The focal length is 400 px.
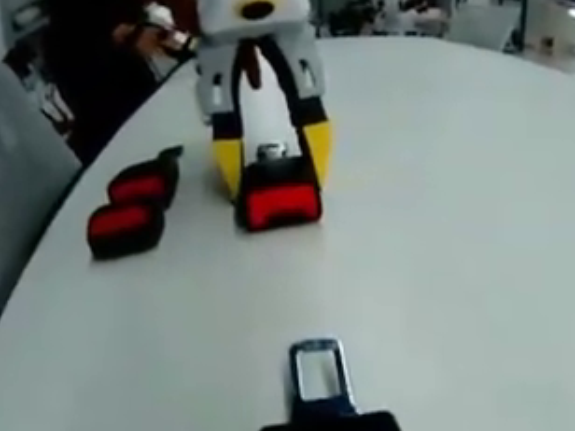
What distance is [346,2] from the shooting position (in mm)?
5490

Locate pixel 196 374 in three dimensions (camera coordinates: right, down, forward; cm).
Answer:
(-4.1, 6.8, 16.0)

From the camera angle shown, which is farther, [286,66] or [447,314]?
[286,66]

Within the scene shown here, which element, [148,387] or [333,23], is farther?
[333,23]

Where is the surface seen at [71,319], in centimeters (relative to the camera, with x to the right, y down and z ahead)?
(-12.9, 5.4, 20.4)

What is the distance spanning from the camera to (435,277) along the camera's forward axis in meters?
0.199

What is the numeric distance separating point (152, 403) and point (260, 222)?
130 millimetres

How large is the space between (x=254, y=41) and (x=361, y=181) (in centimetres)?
14.2

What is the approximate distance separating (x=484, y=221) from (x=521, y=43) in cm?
615.7

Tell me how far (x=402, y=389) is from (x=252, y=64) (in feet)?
0.928

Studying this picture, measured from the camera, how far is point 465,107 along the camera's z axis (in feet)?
1.646

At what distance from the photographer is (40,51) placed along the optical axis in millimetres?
1020

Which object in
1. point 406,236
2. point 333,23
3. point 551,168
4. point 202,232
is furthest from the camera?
point 333,23

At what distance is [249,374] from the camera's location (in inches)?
6.20

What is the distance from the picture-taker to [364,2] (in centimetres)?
539.7

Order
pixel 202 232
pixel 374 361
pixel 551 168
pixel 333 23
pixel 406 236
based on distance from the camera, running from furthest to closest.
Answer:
pixel 333 23 → pixel 551 168 → pixel 202 232 → pixel 406 236 → pixel 374 361

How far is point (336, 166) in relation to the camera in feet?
1.100

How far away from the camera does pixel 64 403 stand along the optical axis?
0.151m

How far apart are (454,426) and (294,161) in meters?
0.205

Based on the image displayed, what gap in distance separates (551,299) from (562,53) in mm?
6334

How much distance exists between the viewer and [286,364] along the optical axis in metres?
0.160

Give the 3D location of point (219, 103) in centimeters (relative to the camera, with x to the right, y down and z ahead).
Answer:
(-5.0, -8.4, 28.2)
